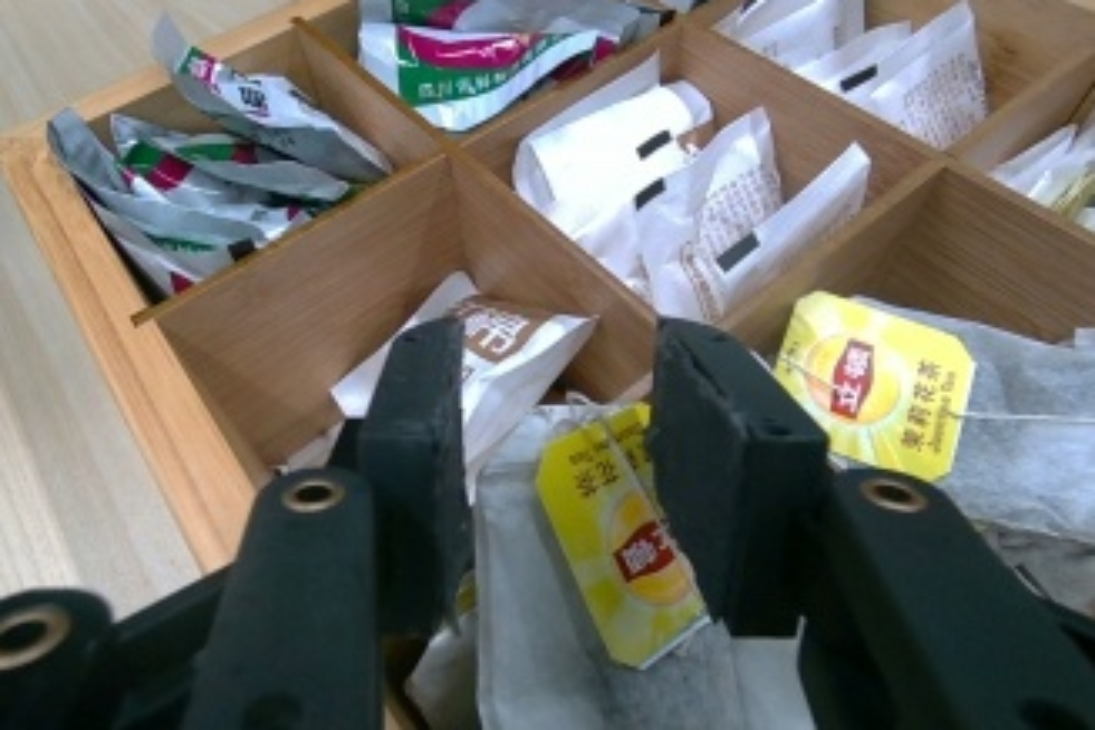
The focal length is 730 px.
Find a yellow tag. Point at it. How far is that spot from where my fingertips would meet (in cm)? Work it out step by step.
Where the fingertips would meet: at (551, 369), depth ~ 11.2 cm
Yellow tag: at (872, 370), depth ~ 12.7 cm
Forward = object depth - fingertip depth = 12.7 - 11.2 = 1.5 cm
Right of the fingertips ~ 5.8 cm
Down from the fingertips ~ 0.1 cm
Distance = sqrt(forward**2 + right**2 + down**2) = sqrt(1.5**2 + 5.8**2 + 0.1**2) = 6.0 cm
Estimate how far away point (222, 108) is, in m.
0.16
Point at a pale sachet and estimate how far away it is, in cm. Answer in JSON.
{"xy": [262, 108], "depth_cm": 16.6}
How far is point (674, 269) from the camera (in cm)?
14.1
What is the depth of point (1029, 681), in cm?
4.6
